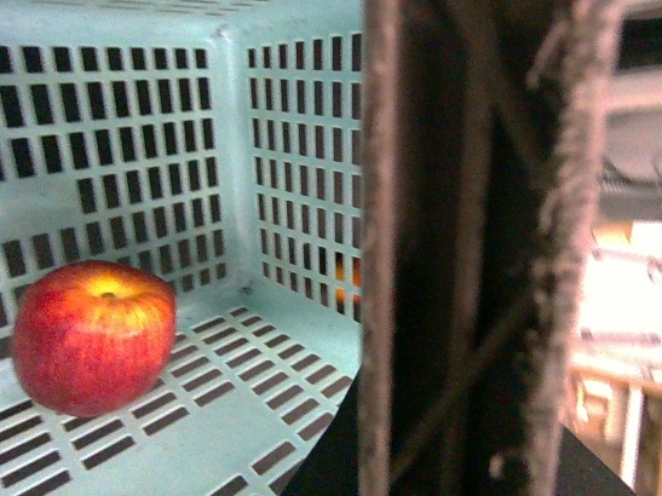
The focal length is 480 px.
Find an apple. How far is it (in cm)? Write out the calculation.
Pixel: (95, 323)
Endpoints: (73, 415), (111, 263)
Size in the image = √((111 - 73)² + (415 - 263)²) = 157 px
Actual size ≈ 7.4 cm
Depth = focal length · actual size / size in the image = 480 · 7.4 / 157 = 22.6 cm
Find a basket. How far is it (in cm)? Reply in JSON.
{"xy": [176, 53], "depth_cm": 29.5}
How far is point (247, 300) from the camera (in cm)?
36.2
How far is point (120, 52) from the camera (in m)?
0.27
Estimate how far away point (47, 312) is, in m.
0.22
